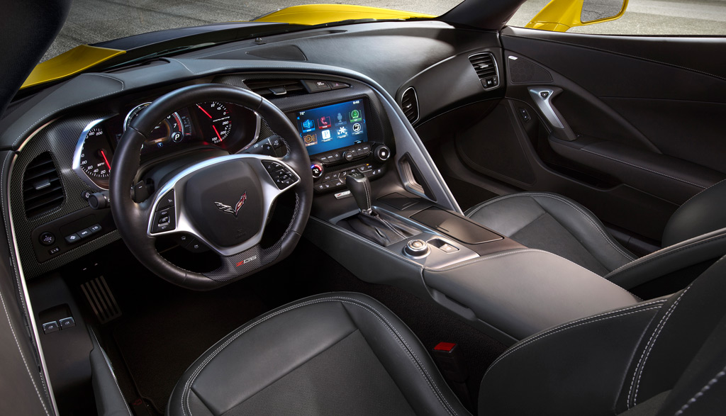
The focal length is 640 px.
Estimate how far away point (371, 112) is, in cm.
154.6
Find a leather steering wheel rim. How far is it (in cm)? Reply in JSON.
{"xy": [142, 210], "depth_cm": 110.8}
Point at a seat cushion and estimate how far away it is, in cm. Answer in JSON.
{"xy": [553, 229], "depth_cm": 155.1}
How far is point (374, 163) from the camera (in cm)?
160.0
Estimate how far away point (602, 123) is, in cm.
178.5
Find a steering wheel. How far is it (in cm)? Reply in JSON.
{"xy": [212, 195], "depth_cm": 116.3}
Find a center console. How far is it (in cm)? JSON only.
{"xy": [427, 225], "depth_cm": 137.2}
